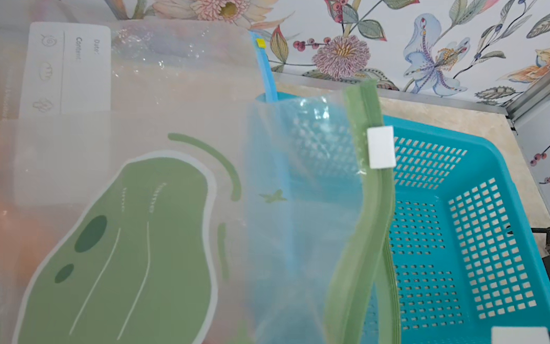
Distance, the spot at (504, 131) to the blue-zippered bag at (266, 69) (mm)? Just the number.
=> 548
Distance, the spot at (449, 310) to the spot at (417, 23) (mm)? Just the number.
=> 382
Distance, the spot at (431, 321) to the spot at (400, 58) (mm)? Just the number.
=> 380
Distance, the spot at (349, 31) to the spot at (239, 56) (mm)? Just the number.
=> 201
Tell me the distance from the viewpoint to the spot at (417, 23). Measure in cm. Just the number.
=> 50.1
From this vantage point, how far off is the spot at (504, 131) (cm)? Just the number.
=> 64.9
